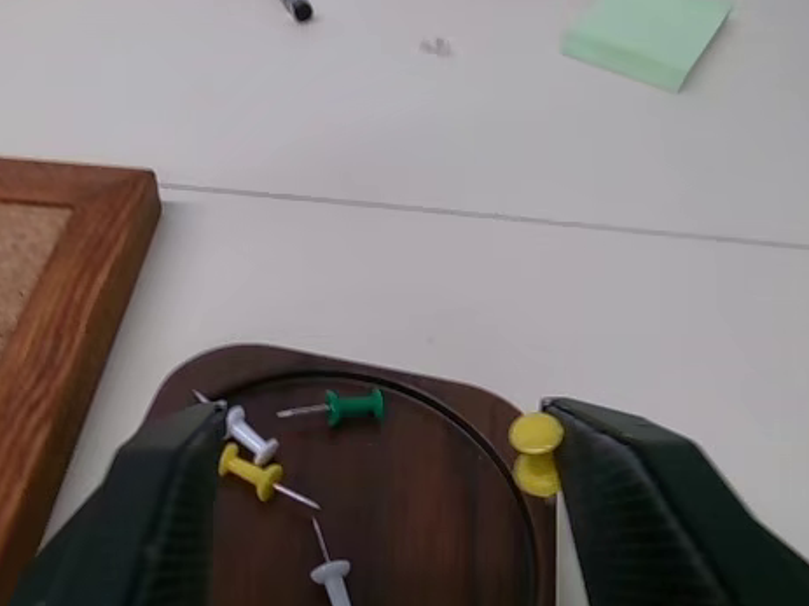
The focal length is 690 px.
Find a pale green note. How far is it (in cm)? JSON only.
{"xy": [649, 30], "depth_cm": 28.8}
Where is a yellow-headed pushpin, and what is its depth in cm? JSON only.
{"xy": [264, 479], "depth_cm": 14.3}
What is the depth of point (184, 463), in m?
0.078
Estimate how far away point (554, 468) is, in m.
0.106
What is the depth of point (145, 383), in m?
0.171
